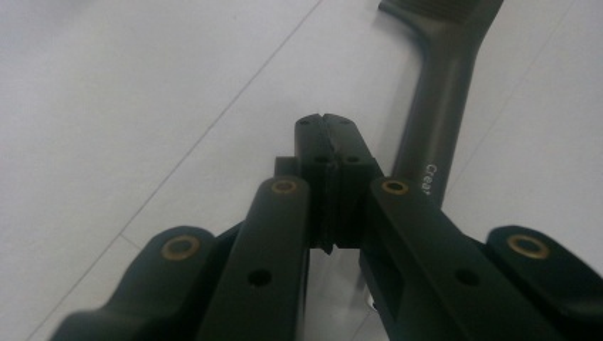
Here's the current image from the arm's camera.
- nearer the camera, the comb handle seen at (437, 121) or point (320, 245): Point (320, 245).
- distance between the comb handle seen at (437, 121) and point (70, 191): 136 mm.
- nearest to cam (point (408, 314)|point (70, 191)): Point (408, 314).
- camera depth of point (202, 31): 121 mm.
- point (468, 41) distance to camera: 123 mm.
